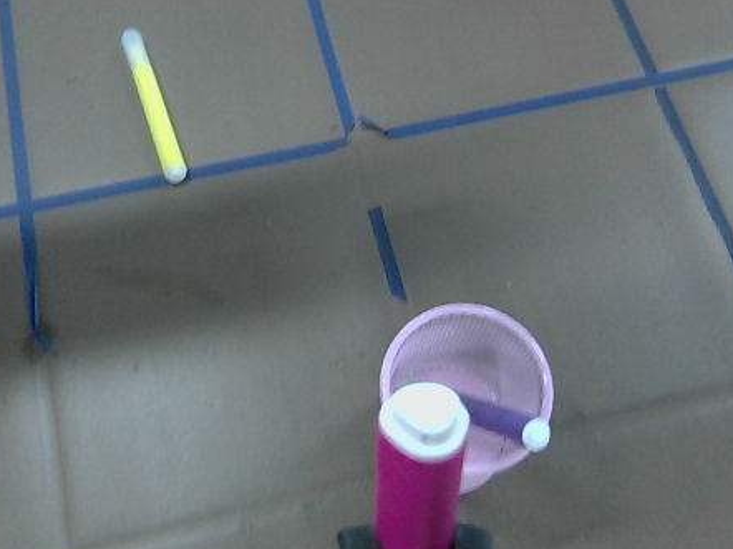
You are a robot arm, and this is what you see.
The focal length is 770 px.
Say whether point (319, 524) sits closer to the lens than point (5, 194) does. yep
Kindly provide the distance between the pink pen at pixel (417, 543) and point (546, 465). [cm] roughly 36.2 centimetres
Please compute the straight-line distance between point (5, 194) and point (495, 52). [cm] roughly 38.0 centimetres
